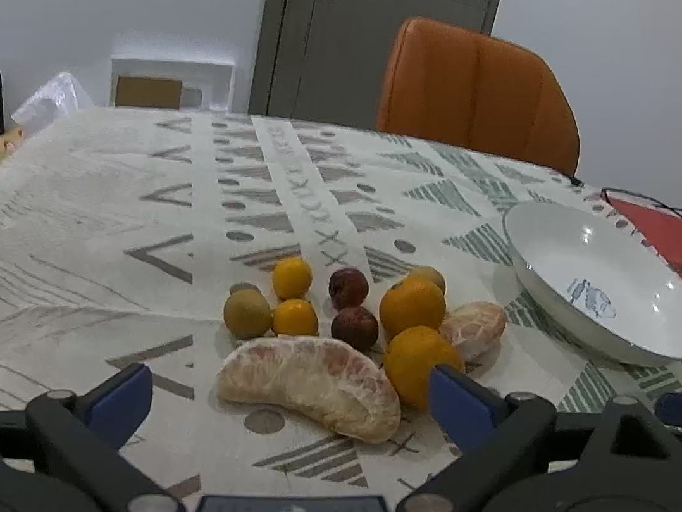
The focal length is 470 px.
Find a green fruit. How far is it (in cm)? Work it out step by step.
Position in the image: (246, 313)
Opposite edges: (223, 319), (271, 308)
Apparent span = √((271 − 223)² + (319 − 308)²) = 49 px
True span ≈ 2.6 cm
Depth = focal length × true span ÷ apparent span = 470 × 2.6 ÷ 49 = 24.9 cm
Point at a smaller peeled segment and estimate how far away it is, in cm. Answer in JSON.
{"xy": [476, 329], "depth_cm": 25.3}
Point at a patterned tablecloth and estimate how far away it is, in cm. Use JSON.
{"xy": [55, 240], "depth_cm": 28.1}
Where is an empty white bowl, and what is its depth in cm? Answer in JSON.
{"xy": [606, 291], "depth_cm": 34.7}
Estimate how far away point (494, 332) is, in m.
0.26
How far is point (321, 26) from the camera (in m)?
1.56
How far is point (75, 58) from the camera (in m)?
1.51
